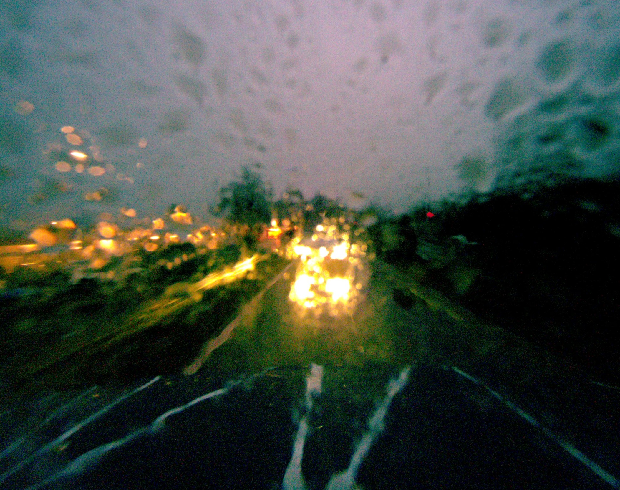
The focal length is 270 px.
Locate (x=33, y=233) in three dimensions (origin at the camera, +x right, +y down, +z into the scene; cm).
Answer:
(-3226, -141, 3237)

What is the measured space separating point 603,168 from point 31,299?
791 inches

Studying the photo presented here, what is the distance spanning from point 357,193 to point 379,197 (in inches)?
1699

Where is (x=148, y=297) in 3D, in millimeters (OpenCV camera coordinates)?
(-9267, 2995, 15944)

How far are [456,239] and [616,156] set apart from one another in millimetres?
23278

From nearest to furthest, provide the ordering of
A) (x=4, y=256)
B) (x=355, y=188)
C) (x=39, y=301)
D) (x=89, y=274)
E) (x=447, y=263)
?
(x=447, y=263) → (x=39, y=301) → (x=89, y=274) → (x=4, y=256) → (x=355, y=188)

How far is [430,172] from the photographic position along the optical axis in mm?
29265

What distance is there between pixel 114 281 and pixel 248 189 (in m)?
11.2

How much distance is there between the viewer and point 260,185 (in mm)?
20145

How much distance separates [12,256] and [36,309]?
27.0 meters

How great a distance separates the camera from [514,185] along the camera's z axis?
12.5 feet

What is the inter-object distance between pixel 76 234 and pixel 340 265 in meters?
43.4

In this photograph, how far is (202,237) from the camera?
67713mm

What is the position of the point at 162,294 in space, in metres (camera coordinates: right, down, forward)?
(-8.52, 2.85, 15.95)

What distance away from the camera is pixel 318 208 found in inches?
1694

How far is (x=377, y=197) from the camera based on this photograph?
19.2m

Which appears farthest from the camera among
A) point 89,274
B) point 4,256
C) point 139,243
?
point 139,243

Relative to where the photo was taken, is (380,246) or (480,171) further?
(380,246)

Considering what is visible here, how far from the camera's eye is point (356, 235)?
52544 millimetres

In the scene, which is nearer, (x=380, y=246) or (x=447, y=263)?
(x=447, y=263)

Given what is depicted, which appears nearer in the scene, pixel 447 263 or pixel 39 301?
pixel 447 263

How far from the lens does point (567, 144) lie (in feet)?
10.8

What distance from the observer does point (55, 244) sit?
3657 cm
